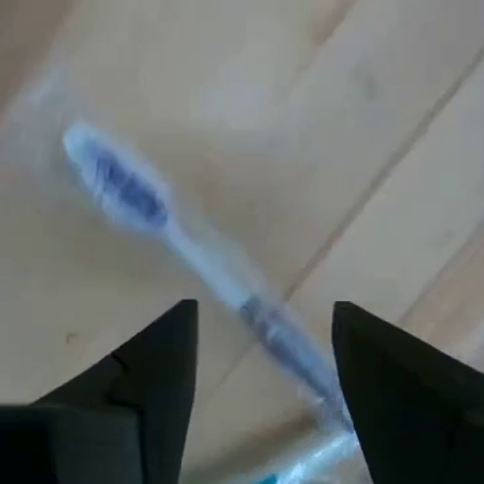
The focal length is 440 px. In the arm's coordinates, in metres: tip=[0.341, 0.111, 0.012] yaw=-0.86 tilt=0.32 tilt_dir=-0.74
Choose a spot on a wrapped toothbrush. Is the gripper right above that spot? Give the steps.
Wrapped toothbrush: at (184, 256)
Spot straight below the gripper: (234, 281)
Offset right in the image ~ -0.015 m
Offset up in the image ~ 0.010 m
Image right, in the arm's axes = (cos(yaw), sin(yaw)) = (cos(-0.86), sin(-0.86)) = (0.652, -0.758)
Image up, in the arm's axes = (-sin(yaw), cos(yaw)) = (0.758, 0.652)
Move = offset right * image right + offset up * image up = -0.015 * (0.652, -0.758) + 0.010 * (0.758, 0.652) = (-0.002, 0.018) m
Goal = tip + move = (0.341, 0.111) + (-0.002, 0.018) = (0.339, 0.129) m
Distance to move = sqrt((-0.002)**2 + 0.018**2) = 0.018 m
Lined up (within 0.02 m)? 0.018 < 0.02, so yes
